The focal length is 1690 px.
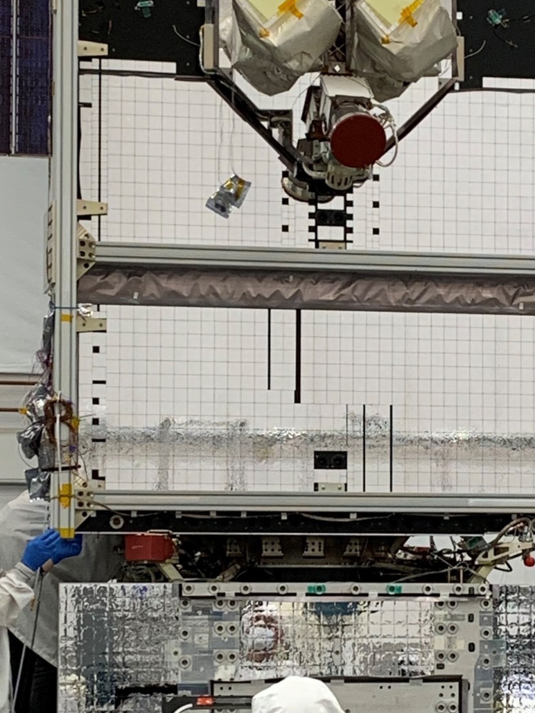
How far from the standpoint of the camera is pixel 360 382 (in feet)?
21.7

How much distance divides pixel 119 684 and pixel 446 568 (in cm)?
145

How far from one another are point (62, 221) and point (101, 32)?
806mm

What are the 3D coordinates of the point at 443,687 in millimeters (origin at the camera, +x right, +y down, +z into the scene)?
(672, 1267, 6402)

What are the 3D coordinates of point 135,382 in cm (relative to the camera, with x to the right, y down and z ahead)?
(-50, 10, 647)

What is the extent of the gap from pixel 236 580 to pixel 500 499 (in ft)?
3.65

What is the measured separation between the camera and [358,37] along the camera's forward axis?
21.9ft

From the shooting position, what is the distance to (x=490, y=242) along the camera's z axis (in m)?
6.75

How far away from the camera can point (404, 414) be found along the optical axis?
21.7 feet

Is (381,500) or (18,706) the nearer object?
(381,500)

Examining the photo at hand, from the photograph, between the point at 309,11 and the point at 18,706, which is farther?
the point at 18,706

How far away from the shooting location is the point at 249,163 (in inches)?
263

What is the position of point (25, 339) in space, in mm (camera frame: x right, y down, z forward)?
(-1651, -111, 11657)

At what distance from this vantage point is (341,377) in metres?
6.61

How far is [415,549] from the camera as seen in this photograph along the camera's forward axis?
7137 millimetres

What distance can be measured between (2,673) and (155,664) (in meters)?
0.75

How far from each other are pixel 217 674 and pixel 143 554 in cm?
54

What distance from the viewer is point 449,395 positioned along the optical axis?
665 centimetres

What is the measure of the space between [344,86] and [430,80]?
462mm

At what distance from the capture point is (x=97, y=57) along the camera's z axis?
6.63 metres
